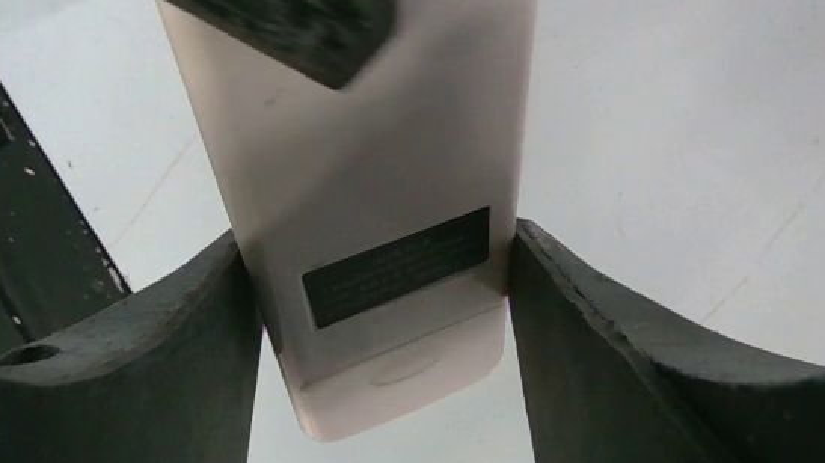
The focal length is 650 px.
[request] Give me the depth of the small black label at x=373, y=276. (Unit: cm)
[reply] It's 11.9 centimeters away.
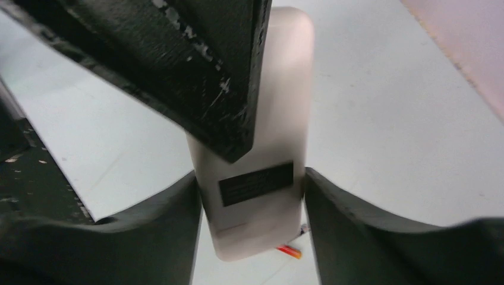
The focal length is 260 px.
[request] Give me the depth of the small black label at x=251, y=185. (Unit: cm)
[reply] It's 11.9 centimeters away.
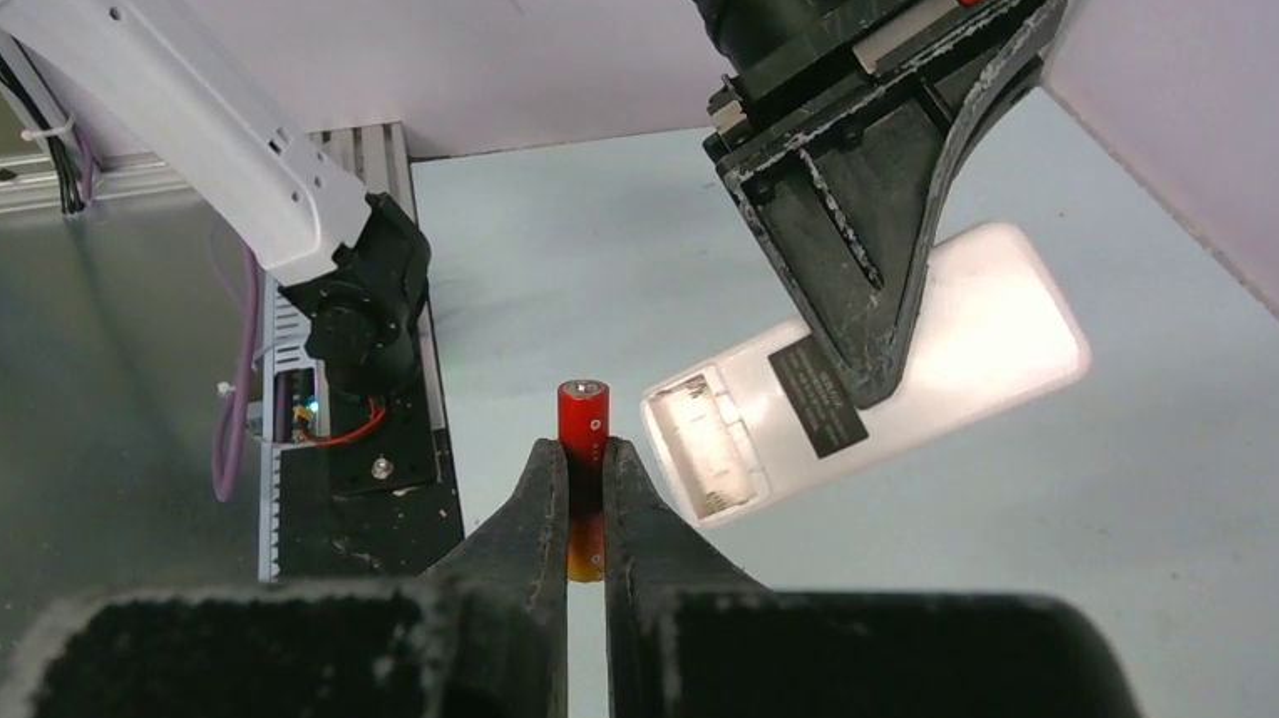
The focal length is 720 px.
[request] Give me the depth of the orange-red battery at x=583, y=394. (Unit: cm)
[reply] It's 13.6 centimeters away.
